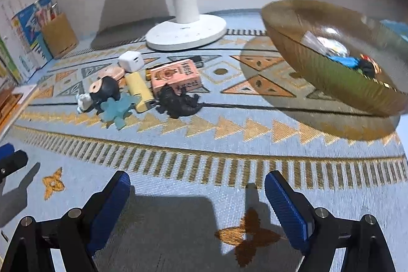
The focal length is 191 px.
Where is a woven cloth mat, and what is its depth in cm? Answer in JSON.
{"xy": [256, 149], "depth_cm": 15.7}
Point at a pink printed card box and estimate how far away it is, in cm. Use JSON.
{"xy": [177, 75], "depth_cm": 21.6}
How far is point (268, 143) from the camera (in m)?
0.160
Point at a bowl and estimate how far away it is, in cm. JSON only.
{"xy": [345, 75], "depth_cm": 11.0}
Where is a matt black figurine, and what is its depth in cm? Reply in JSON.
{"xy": [179, 101], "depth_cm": 19.0}
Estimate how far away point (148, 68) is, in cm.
26.0
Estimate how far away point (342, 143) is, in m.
0.142
